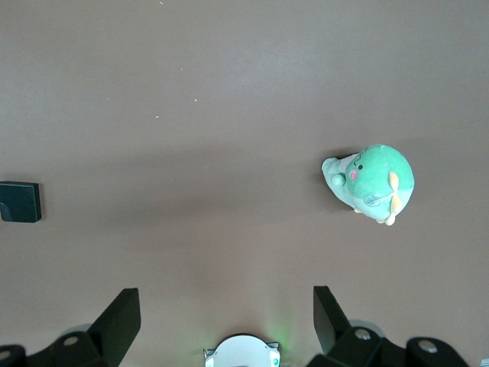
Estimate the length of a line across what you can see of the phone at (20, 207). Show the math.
Physical span: about 8.5 cm
Edge pixels: (20, 182), (20, 222)
Span in the image = 222 - 182 = 40 px
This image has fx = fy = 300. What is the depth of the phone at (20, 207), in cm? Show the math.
Distance = focal length * physical span / span in the image = 300 * 8.5 / 40 = 63.8 cm
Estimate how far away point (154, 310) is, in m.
0.70
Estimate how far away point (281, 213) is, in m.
0.65
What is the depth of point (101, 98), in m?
0.57
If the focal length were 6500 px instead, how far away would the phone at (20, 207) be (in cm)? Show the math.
Distance = focal length * physical span / span in the image = 6500 * 8.5 / 40 = 1381.2 cm
